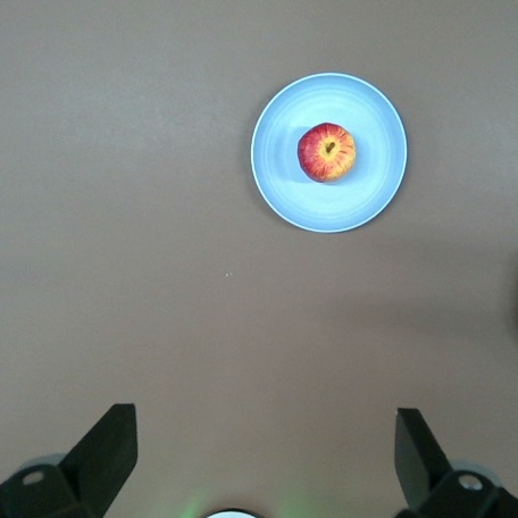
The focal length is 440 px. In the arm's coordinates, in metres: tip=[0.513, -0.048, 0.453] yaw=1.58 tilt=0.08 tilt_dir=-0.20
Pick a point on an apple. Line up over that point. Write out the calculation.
Apple: at (327, 149)
Where the gripper would land: (292, 255)
Gap right in the image ≈ 0.046 m
Gap up in the image ≈ 0.137 m
Image right, in the arm's axes = (cos(yaw), sin(yaw)) = (cos(1.58), sin(1.58)) = (-0.009, 1.000)
Image up, in the arm's axes = (-sin(yaw), cos(yaw)) = (-1.000, -0.009)
Move = gap right × image right + gap up × image up = 0.046 × (-0.009, 1.000) + 0.137 × (-1.000, -0.009) = (-0.137, 0.045) m
Goal = tip + move = (0.513, -0.048) + (-0.137, 0.045) = (0.376, -0.003) m
Distance to move = √((-0.137)² + 0.045²) = 0.144 m
Lined up before moving (within 0.02 m)? 0.144 ≥ 0.02, so no
